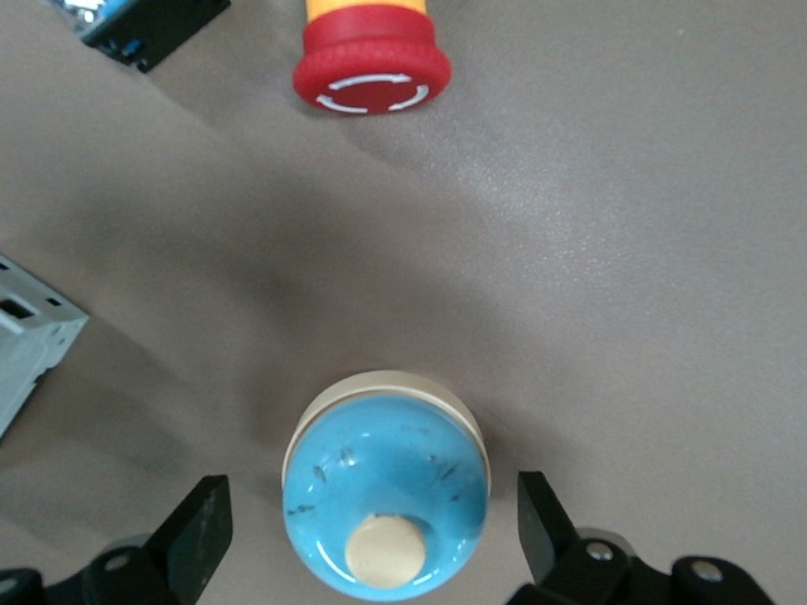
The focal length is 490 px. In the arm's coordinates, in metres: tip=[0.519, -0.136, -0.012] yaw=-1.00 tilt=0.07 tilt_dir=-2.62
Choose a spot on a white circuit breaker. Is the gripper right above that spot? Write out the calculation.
White circuit breaker: pixel (40, 322)
Spot straight below the gripper: (374, 481)
Error right in the image ≈ -0.087 m
Error up in the image ≈ 0.061 m
Image right, in the arm's axes = (cos(yaw), sin(yaw)) = (cos(-1.00), sin(-1.00)) = (0.540, -0.841)
Image up, in the arm's axes = (-sin(yaw), cos(yaw)) = (0.841, 0.540)
Move = error right * image right + error up * image up = -0.087 * (0.540, -0.841) + 0.061 * (0.841, 0.540) = (0.004, 0.106) m
Target = tip + move = (0.519, -0.136) + (0.004, 0.106) = (0.523, -0.030) m
Distance to move = sqrt(0.004^2 + 0.106^2) = 0.106 m
Lined up (within 0.02 m)? 0.106 >= 0.02, so no
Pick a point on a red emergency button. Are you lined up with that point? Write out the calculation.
Red emergency button: pixel (373, 59)
Spot straight below the gripper: (374, 481)
Error right in the image ≈ 0.004 m
Error up in the image ≈ 0.121 m
Image right, in the arm's axes = (cos(yaw), sin(yaw)) = (cos(-1.00), sin(-1.00)) = (0.540, -0.841)
Image up, in the arm's axes = (-sin(yaw), cos(yaw)) = (0.841, 0.540)
Move = error right * image right + error up * image up = 0.004 * (0.540, -0.841) + 0.121 * (0.841, 0.540) = (0.104, 0.062) m
Target = tip + move = (0.519, -0.136) + (0.104, 0.062) = (0.623, -0.074) m
Distance to move = sqrt(0.104^2 + 0.062^2) = 0.121 m
Lined up (within 0.02 m)? 0.121 >= 0.02, so no
